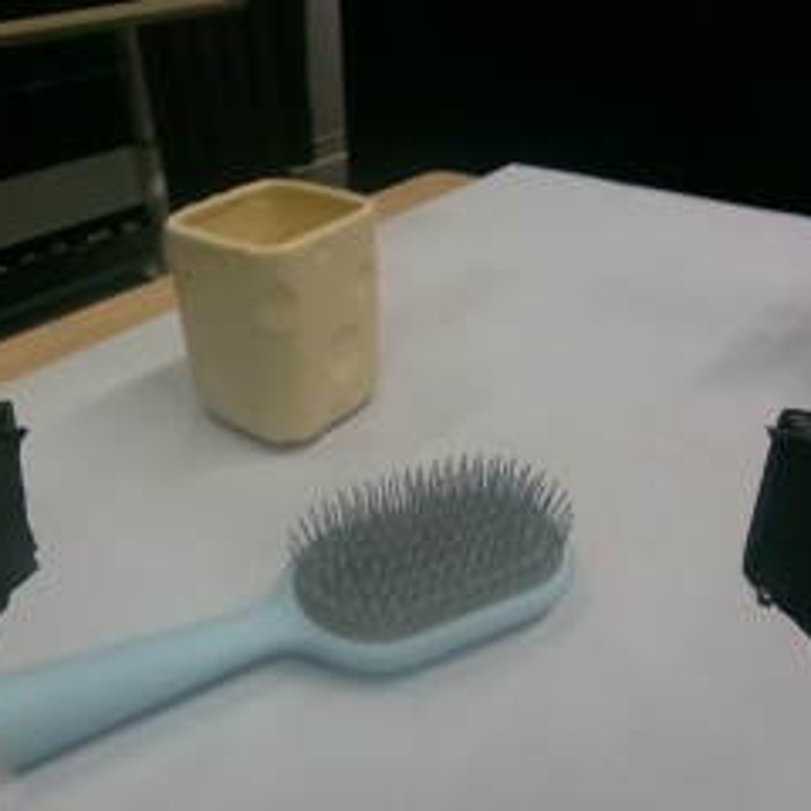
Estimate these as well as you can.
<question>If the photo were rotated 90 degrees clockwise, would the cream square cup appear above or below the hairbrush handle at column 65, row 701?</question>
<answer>below</answer>
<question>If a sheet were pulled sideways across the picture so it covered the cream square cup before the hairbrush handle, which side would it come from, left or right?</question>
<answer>right</answer>
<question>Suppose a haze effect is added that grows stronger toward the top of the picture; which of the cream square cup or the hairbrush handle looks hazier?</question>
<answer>the cream square cup</answer>
